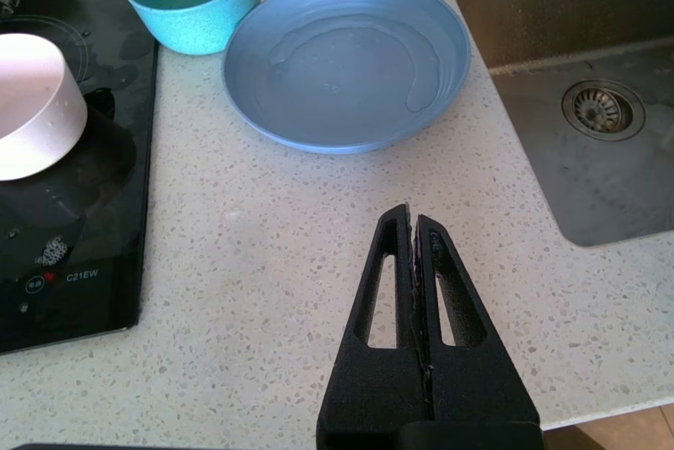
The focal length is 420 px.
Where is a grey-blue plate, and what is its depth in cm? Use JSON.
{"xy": [344, 70], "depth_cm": 38.5}
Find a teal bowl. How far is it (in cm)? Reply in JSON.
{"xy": [191, 25], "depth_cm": 37.1}
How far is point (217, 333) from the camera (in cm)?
27.3
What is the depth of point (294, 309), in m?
0.28
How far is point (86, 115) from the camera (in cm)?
36.5
